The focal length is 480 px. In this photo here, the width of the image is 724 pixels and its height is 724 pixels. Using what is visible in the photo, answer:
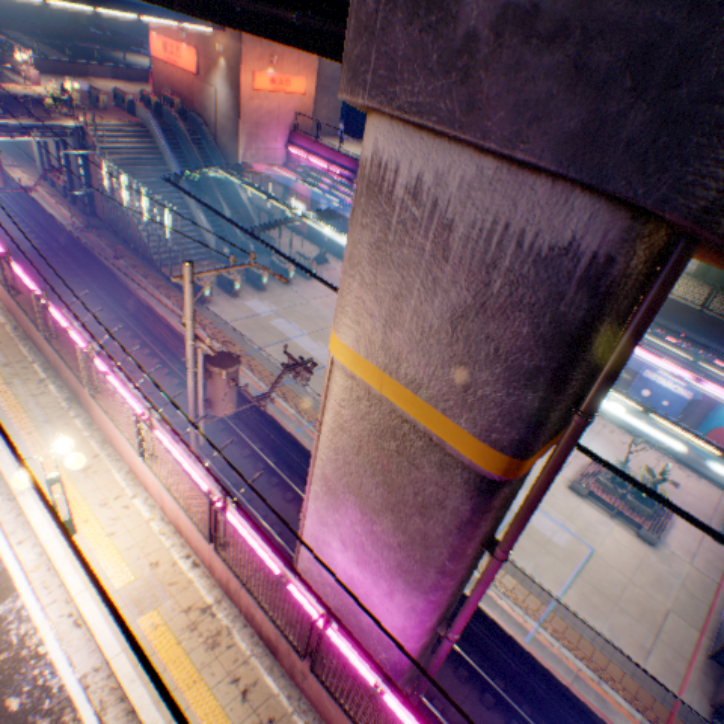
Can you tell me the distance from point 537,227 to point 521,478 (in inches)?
140

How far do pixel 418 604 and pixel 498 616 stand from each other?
33.2 feet

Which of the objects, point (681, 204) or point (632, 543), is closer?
point (681, 204)

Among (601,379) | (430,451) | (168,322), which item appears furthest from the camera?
(168,322)

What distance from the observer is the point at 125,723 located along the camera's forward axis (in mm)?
6932

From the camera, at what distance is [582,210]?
4.06 m

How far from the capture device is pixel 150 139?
3474 centimetres

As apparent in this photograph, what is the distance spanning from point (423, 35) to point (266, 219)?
37633 millimetres

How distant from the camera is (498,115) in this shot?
426cm

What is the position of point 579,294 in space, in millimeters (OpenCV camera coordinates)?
(1947, -585, 4302)

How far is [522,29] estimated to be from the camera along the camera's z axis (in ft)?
12.9

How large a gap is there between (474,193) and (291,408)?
18.7 meters

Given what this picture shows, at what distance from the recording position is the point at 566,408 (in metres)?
5.37

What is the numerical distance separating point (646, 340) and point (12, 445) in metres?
22.2

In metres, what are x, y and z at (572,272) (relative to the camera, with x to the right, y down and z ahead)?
(1.86, -0.78, 4.27)

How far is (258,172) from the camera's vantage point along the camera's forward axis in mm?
28749

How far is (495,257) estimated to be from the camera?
473cm

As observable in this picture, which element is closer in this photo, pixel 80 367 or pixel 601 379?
pixel 601 379

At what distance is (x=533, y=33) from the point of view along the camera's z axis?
12.8ft

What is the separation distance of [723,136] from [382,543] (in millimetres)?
6511

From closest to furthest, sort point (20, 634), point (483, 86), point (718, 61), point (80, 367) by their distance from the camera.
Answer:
1. point (718, 61)
2. point (483, 86)
3. point (20, 634)
4. point (80, 367)

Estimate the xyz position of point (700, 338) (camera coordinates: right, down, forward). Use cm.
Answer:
(1562, -102, 2199)

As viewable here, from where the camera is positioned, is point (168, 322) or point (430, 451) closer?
point (430, 451)
